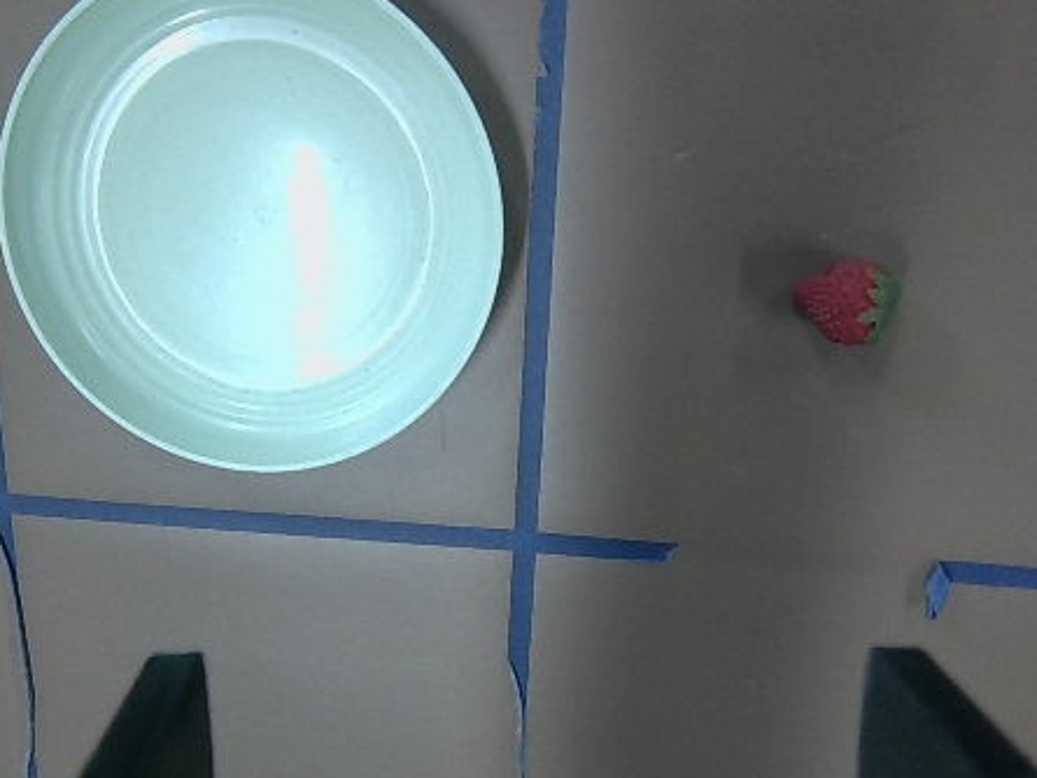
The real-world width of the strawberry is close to 1.3 inches.
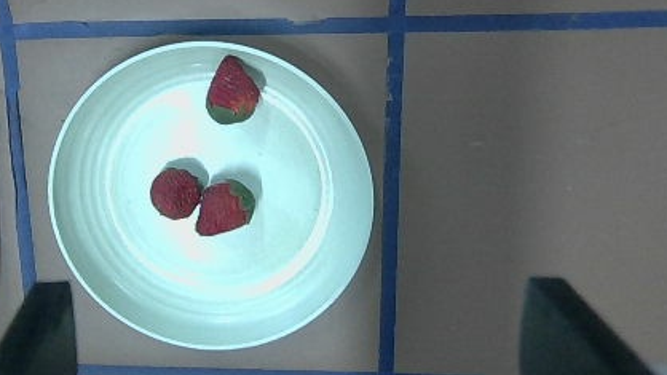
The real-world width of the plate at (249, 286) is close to 7.7 inches.
